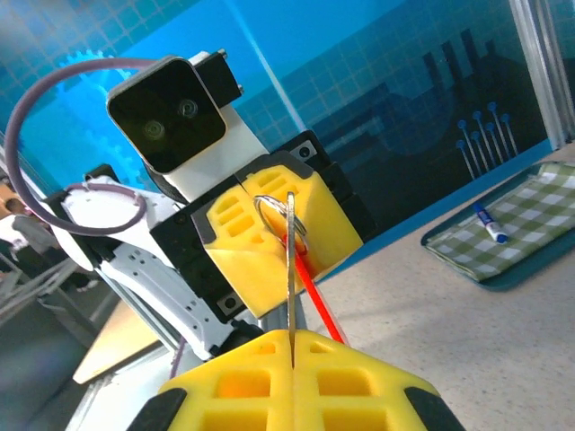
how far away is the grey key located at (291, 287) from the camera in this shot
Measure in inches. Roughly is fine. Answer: 4 inches or so.
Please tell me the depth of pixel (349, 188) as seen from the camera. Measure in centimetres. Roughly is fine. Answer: The camera is 19 centimetres from pixel (349, 188).
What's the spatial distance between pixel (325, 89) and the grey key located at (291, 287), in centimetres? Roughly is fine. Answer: That's roughly 68 centimetres.
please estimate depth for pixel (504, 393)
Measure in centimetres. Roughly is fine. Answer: It's 39 centimetres away.
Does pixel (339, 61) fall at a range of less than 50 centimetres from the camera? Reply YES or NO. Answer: NO
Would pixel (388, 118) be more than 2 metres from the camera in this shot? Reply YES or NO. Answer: NO
